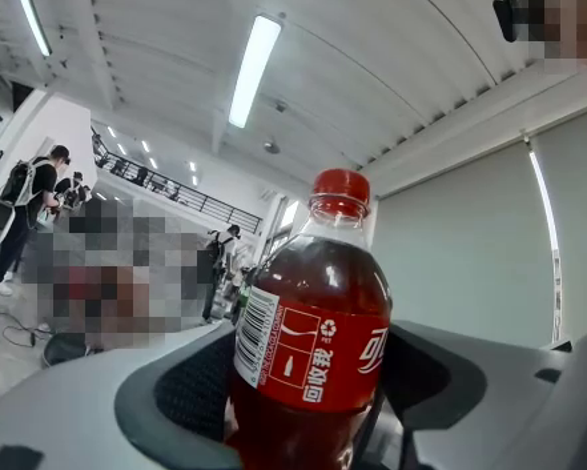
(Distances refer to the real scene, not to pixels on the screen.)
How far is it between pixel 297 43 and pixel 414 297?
2257 millimetres

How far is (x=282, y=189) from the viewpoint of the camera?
302.2cm

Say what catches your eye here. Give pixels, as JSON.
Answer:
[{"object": "drink", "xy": [310, 366]}]

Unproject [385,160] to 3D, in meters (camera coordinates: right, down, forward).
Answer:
(1.005, -0.814, 1.993)

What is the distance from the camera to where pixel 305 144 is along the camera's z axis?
2284mm

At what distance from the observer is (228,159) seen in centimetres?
272.1

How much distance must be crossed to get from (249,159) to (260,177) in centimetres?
32.3

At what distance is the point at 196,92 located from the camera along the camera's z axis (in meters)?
1.85

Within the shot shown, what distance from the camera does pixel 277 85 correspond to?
5.238 feet

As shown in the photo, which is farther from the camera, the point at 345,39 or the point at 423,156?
the point at 423,156

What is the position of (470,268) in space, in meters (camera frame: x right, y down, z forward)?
(1.242, 0.252, 1.131)

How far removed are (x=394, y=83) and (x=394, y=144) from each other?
0.72 metres

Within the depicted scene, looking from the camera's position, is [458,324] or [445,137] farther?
[445,137]

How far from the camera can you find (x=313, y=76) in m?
1.42

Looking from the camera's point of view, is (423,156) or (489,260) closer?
(489,260)

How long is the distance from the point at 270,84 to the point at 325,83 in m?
0.52

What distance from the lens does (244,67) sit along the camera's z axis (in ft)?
3.91

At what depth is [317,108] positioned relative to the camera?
174.0 cm
